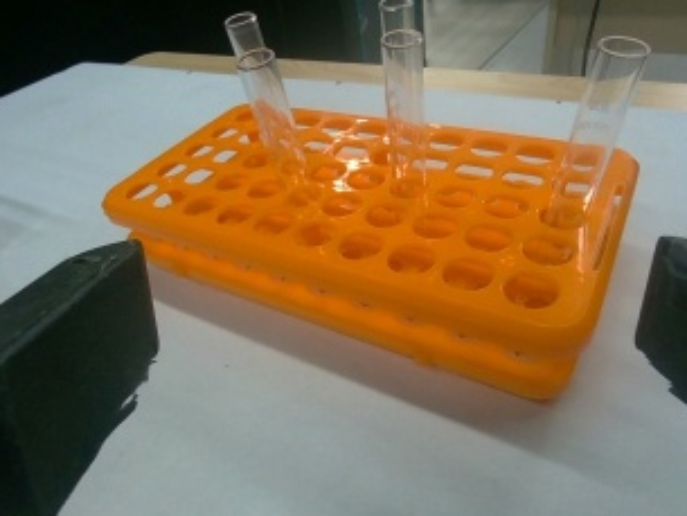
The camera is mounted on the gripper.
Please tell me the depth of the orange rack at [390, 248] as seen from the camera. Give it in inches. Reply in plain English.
It's roughly 7.6 inches from the lens.
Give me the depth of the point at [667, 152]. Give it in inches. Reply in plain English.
The camera is 11.8 inches from the point at [667, 152].
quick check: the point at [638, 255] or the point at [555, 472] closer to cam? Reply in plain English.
The point at [555, 472] is nearer.
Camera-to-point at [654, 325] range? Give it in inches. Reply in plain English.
It's about 3.0 inches away.
